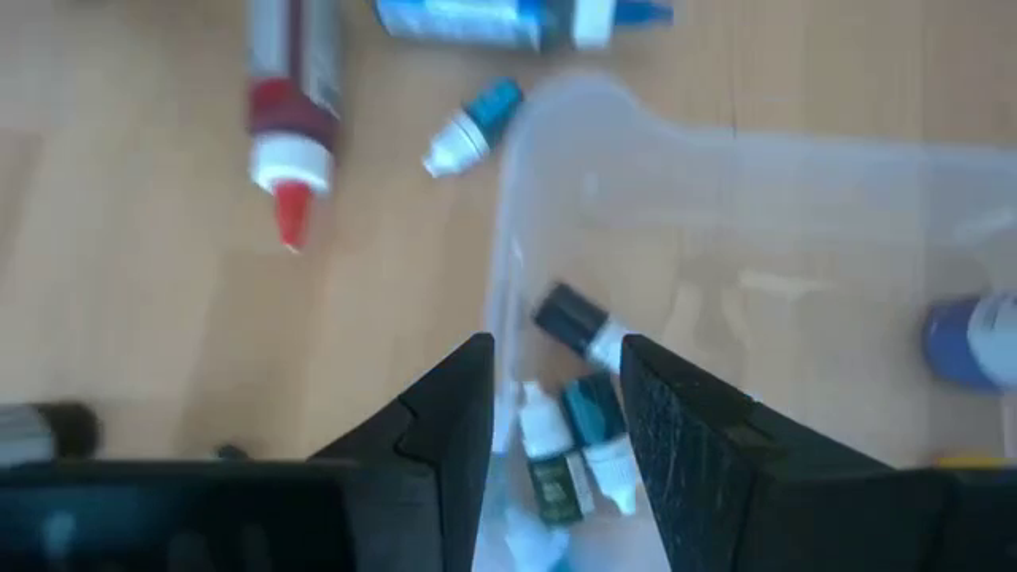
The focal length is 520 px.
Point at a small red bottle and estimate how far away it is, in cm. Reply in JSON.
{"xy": [291, 24], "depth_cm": 19.5}
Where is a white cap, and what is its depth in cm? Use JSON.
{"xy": [549, 442], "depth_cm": 17.6}
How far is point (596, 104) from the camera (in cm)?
21.7
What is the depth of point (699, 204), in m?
0.206
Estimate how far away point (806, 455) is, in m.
0.063
